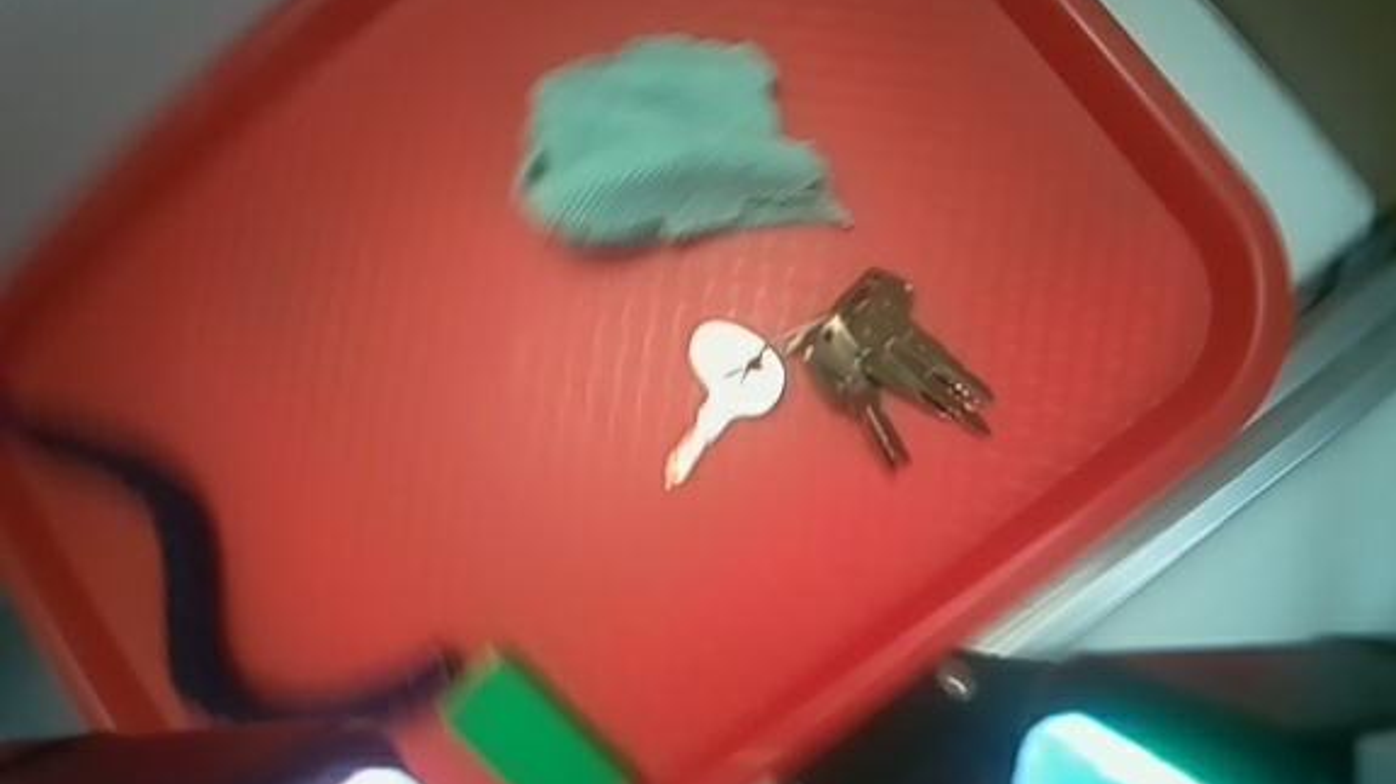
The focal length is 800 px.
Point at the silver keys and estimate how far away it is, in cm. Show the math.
Pixel: (838, 377)
Endpoints: (854, 412), (938, 342)
Apparent span = sqrt((938 - 854)**2 + (412 - 342)**2) = 109 px
Physical span ~ 3.5 cm
Depth = focal length * physical span / apparent span = 800 * 3.5 / 109 = 25.7 cm
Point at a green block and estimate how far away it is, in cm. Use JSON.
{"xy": [540, 741], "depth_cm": 26.0}
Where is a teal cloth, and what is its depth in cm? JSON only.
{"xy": [661, 144], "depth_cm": 26.1}
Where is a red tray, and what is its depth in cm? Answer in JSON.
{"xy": [290, 360], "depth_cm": 27.9}
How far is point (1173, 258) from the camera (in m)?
0.256
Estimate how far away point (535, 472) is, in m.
0.270
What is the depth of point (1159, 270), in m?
0.256
